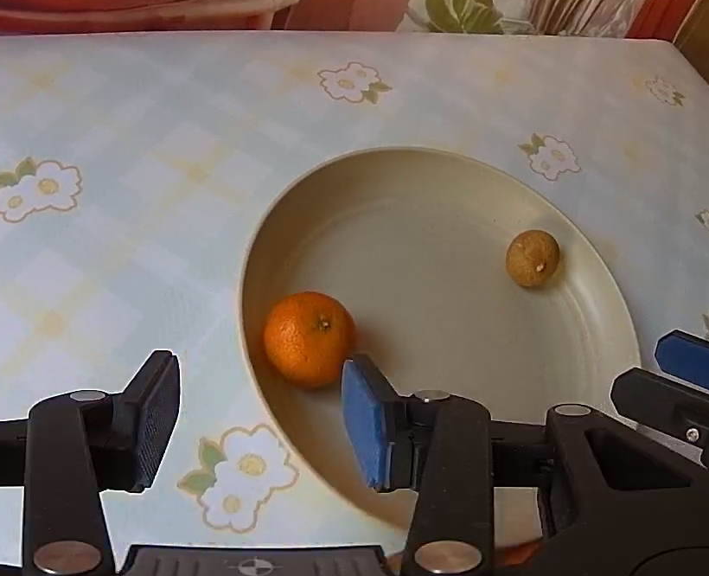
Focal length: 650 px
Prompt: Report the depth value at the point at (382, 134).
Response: Approximately 36.6 centimetres

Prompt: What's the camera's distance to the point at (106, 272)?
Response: Approximately 26.8 centimetres

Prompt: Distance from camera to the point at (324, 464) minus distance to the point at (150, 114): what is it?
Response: Approximately -7.9 centimetres

